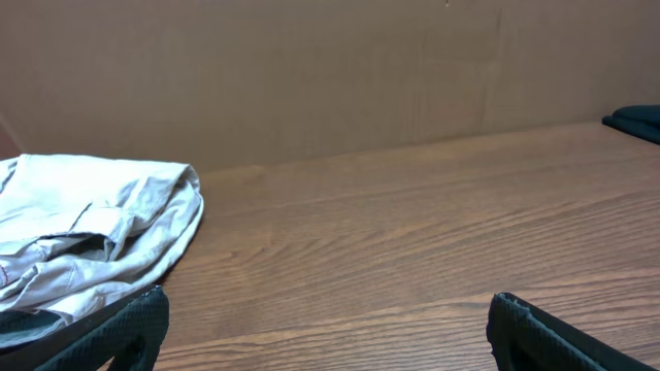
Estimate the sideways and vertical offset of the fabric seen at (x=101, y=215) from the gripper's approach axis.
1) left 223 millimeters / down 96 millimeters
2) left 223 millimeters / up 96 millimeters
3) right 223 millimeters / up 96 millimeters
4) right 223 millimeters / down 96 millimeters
1) left 223 millimeters / down 96 millimeters
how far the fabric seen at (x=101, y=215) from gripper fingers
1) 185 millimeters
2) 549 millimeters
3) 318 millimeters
3) 318 millimeters
